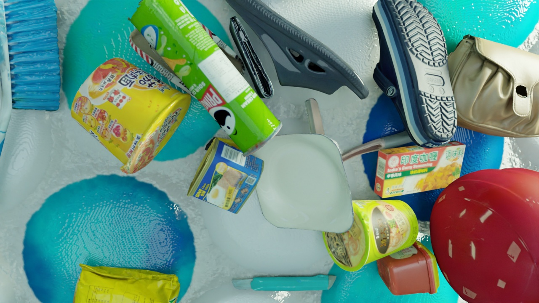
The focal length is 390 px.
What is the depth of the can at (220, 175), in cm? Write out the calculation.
Opposite edges: (231, 140), (206, 202)
True size parallel to the image plane ≈ 10.1 cm
Apparent size = √((231 − 206)² + (202 − 140)²) = 67 px
Depth = focal length × true size / apparent size = 390 × 10.1 / 67 = 58.8 cm
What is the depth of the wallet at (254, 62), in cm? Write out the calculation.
Opposite edges: (230, 18), (269, 98)
True size parallel to the image plane ≈ 13.1 cm
Apparent size = √((269 − 230)² + (98 − 18)²) = 89 px
Depth = focal length × true size / apparent size = 390 × 13.1 / 89 = 57.4 cm
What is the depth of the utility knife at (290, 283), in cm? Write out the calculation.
Opposite edges: (233, 285), (333, 282)
True size parallel to the image plane ≈ 17.3 cm
Apparent size = √((333 − 233)² + (285 − 282)²) = 100 px
Depth = focal length × true size / apparent size = 390 × 17.3 / 100 = 67.5 cm
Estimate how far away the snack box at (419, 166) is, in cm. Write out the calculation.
Opposite edges: (375, 174), (462, 162)
True size parallel to the image plane ≈ 14.7 cm
Apparent size = √((462 − 375)² + (174 − 162)²) = 88 px
Depth = focal length × true size / apparent size = 390 × 14.7 / 88 = 65.1 cm
